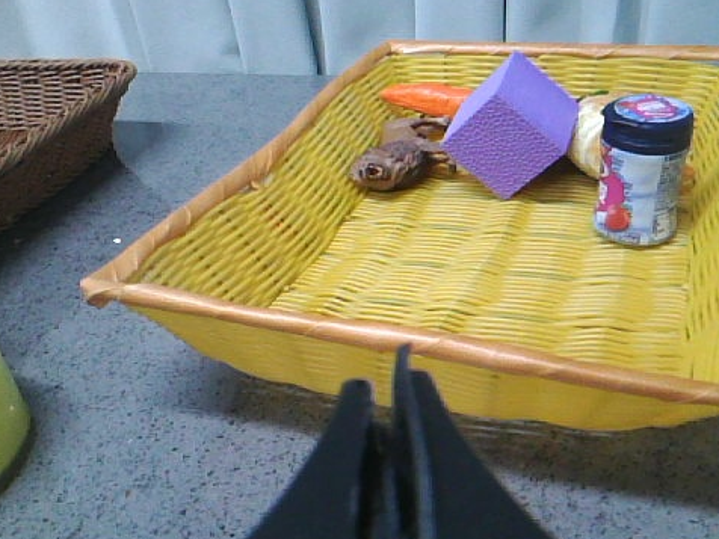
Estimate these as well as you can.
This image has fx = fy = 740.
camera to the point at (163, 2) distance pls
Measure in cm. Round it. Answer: 78 cm.
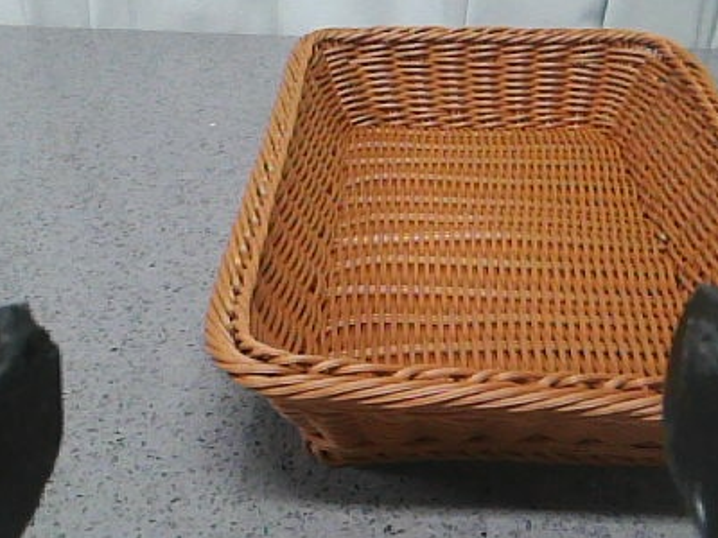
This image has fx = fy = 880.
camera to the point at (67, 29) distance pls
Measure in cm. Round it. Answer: 73 cm.
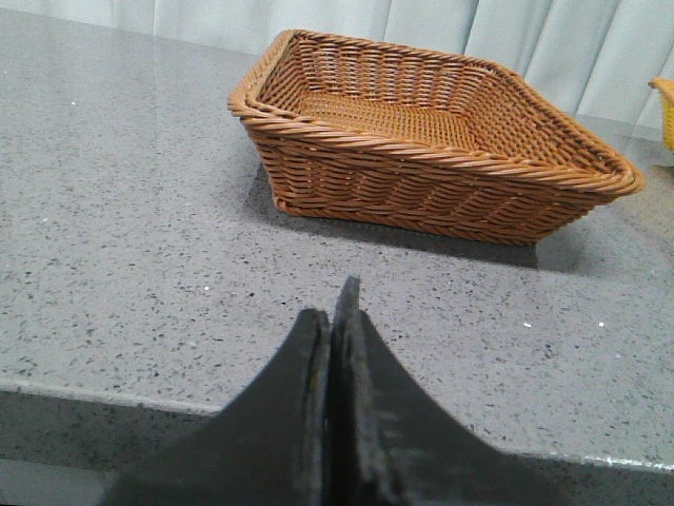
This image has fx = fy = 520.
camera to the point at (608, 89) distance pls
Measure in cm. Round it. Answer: 76 cm.
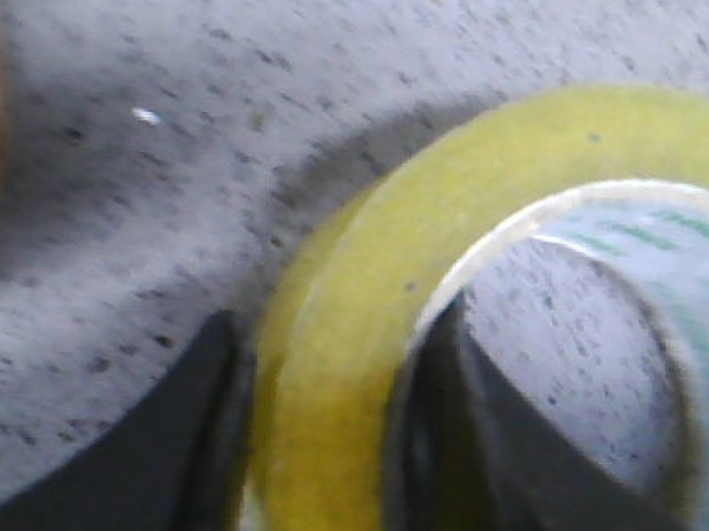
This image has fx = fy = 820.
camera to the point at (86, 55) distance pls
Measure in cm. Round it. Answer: 14 cm.
